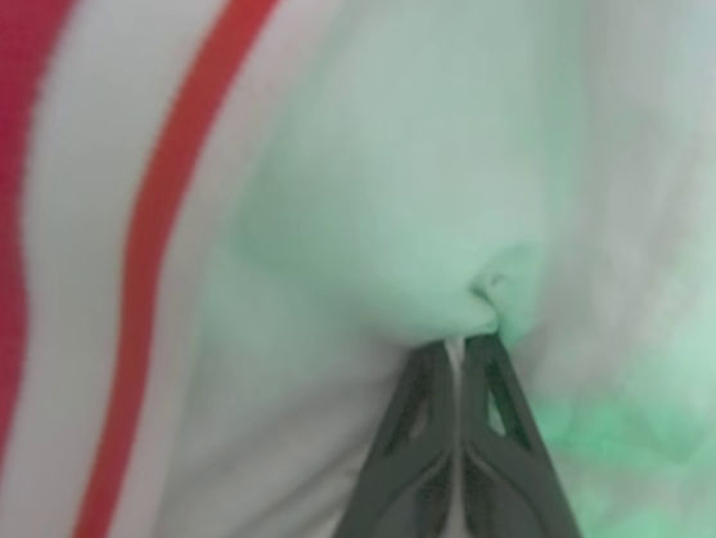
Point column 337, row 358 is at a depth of 8.9 centimeters.
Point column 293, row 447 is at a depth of 8.8 centimeters.
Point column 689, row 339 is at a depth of 8.4 centimeters.
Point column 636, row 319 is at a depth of 8.5 centimeters.
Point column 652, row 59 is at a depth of 8.4 centimeters.
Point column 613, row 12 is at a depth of 8.4 centimeters.
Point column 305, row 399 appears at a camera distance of 8.9 centimeters.
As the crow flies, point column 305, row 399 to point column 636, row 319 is 4.7 centimeters.
